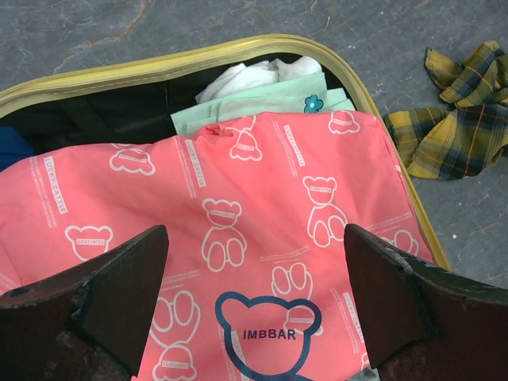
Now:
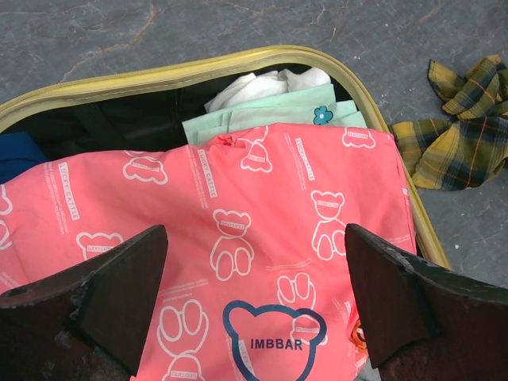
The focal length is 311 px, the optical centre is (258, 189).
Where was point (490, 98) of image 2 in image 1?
[487, 85]
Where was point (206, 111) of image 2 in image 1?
[197, 103]
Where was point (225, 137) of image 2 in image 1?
[212, 127]
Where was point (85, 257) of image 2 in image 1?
[75, 251]
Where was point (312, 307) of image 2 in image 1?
[308, 297]
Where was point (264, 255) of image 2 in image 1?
[257, 245]
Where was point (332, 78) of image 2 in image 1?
[324, 67]
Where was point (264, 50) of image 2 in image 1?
[254, 39]
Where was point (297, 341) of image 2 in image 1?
[290, 331]
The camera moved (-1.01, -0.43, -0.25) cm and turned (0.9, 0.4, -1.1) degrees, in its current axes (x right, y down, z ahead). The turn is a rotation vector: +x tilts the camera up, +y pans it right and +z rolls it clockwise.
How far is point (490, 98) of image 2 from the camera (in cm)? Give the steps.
In image 1: (487, 85)
Lens distortion: small
Without the rotation = (487, 85) rotated by (-0.9, -0.4, 1.1) degrees = (484, 95)
Disparity in x = 484 - 490 = -6 px, too small to triangulate
Estimated depth: about 50.3 cm
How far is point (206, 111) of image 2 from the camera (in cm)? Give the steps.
In image 1: (197, 103)
Lens distortion: small
Without the rotation = (197, 103) rotated by (-0.9, -0.4, 1.1) degrees = (197, 107)
Disparity in x = 197 - 206 = -9 px, too small to triangulate
Estimated depth: about 35.4 cm
